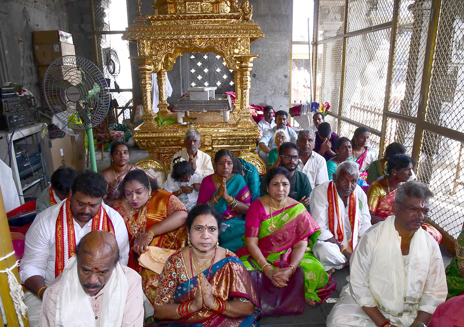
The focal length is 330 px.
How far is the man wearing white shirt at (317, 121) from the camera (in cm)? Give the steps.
Endpoints: (321, 113), (310, 129)
True size ≈ 35.6 cm
Size in pixels = √((321 − 310)² + (129 − 113)²) = 19 px
Depth = focal length × true size / size in pixels = 330 × 35.6 / 19 = 618.3 cm
